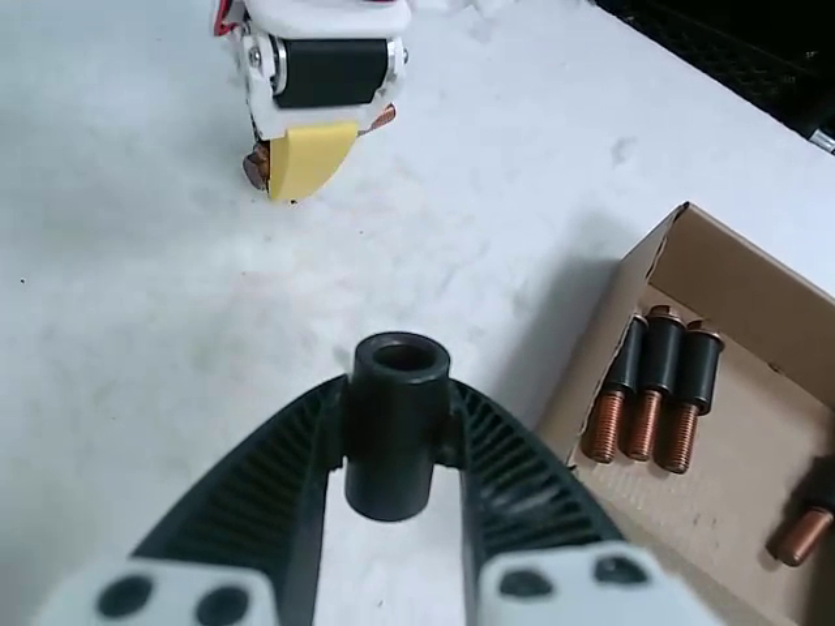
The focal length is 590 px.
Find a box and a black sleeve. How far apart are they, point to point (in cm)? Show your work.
Box: pixel (731, 268), depth ≈ 26.7 cm
Black sleeve: pixel (394, 420), depth ≈ 12.1 cm
Gap in the image plane ≈ 14.9 cm
Depth gap = 26.7 - 12.1 = 14.6 cm
Distance = sqrt(gap in the image plane^2 + depth gap^2) = sqrt(14.9^2 + 14.6^2) = 20.9 cm
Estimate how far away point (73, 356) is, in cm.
20.4
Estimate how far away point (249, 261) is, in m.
0.24
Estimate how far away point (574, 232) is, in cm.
30.2
